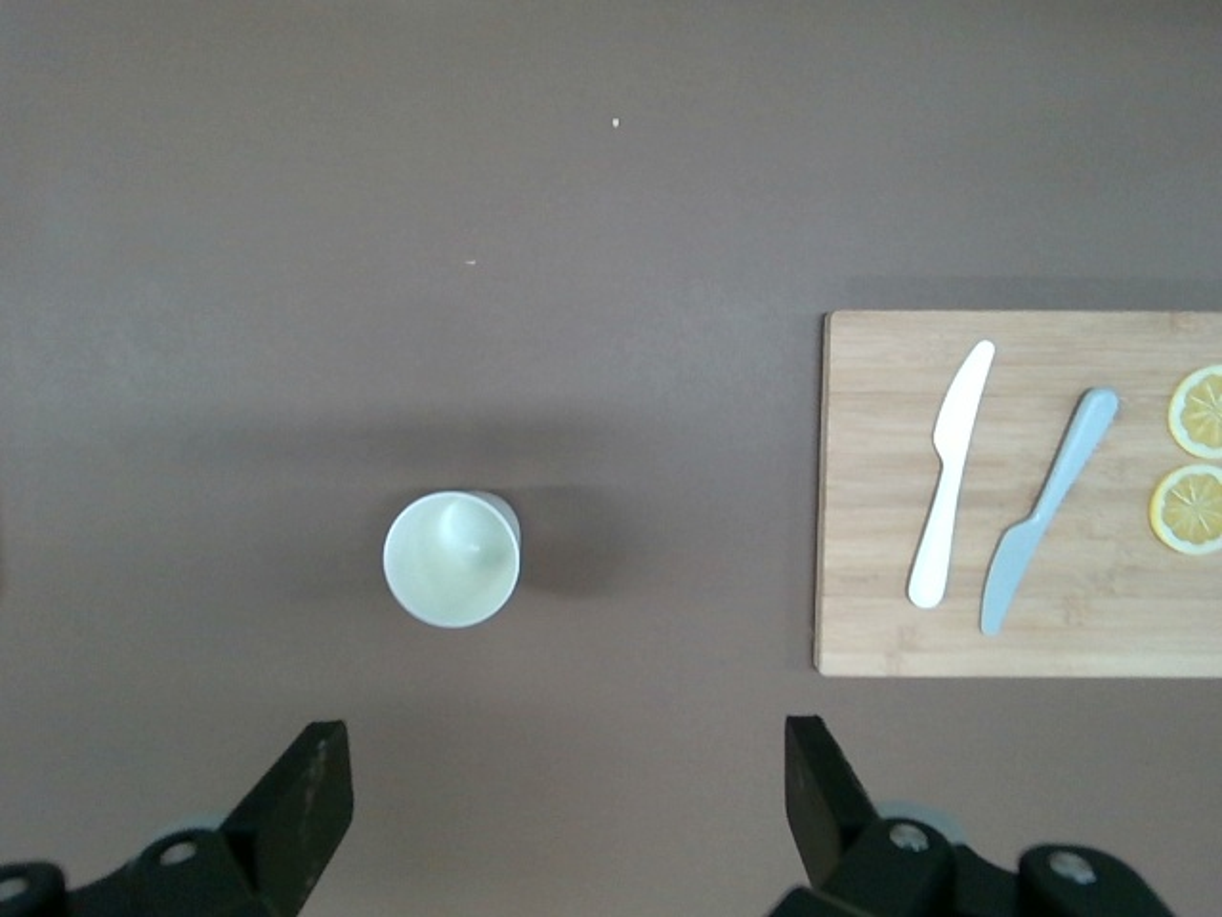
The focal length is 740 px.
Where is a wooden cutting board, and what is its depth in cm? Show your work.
Position in the image: (1110, 602)
Edge pixels: (1018, 312), (1018, 675)
Size in pixels = 675 − 312 = 363 px
True size ≈ 23.6 cm
Depth = focal length × true size / size in pixels = 740 × 23.6 / 363 = 48.1 cm
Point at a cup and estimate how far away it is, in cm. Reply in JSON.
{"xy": [451, 554], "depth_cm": 48.8}
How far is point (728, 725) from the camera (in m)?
0.503
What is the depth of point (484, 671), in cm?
50.1
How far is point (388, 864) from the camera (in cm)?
51.4
